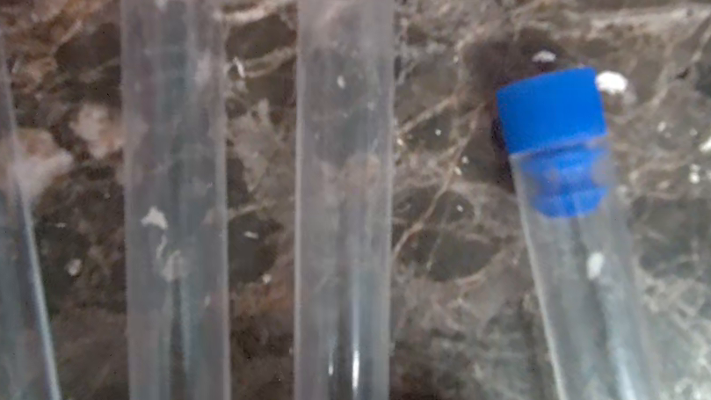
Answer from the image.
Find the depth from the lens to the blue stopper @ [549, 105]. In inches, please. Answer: 3.5 inches
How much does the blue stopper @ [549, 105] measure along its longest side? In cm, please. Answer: 2.1 centimeters
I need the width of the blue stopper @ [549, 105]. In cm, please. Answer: 1.4 centimeters
